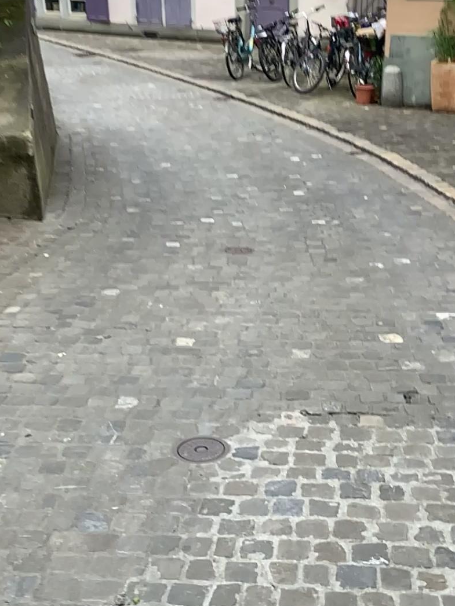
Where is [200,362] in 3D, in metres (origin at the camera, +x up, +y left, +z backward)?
(-0.24, 0.11, -3.82)

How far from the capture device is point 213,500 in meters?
2.78

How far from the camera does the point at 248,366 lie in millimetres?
3769

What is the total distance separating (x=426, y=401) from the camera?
135 inches

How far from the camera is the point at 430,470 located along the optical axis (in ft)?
9.56

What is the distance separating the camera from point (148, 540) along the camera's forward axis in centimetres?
259

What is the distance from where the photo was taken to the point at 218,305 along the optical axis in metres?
4.48

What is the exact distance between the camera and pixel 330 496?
2.78 metres

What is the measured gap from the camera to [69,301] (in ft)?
14.9

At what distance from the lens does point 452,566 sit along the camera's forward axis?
2.43 metres

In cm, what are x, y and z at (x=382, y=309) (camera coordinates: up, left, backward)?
(-3, -74, -438)
